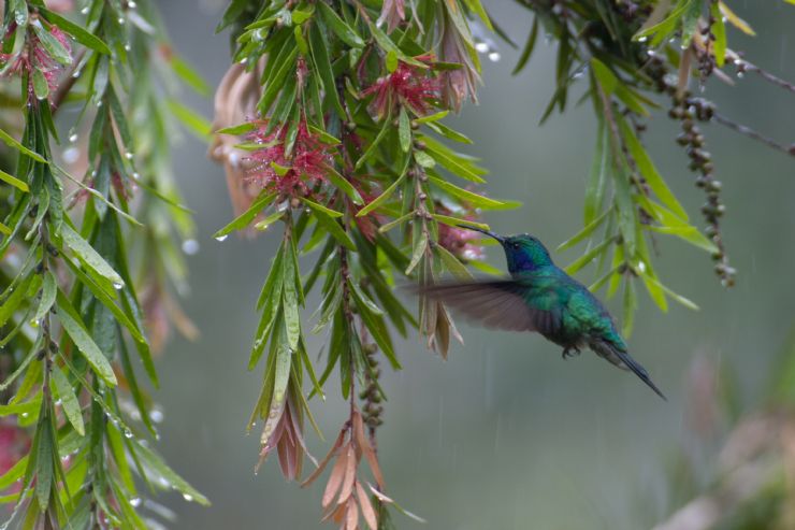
| the hummingbird located at x=540, y=304 camera depth | 64.4 cm. |
| the brown seed pod cluster located at x=705, y=174 distance from viewpoint | 57.7 cm. |
| depth to the green leaf located at x=84, y=340 | 48.2 cm. |
| pixel x=436, y=71 depth (from camera) | 50.5 cm. |
